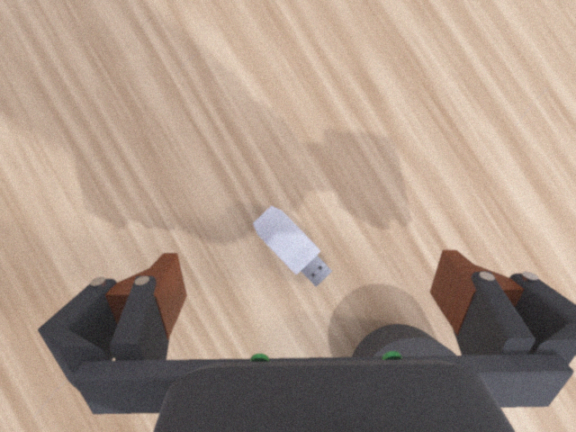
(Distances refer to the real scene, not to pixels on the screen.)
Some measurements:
[INFO] direct distance the spot at pixel x=361, y=342–the spot at pixel x=404, y=321: 0.026 m.
[INFO] the plug at x=291, y=245 z-depth: 0.153 m.
[INFO] range to the spot at pixel x=147, y=0: 0.172 m.
[INFO] viewer distance to the spot at pixel x=349, y=134: 0.167 m.
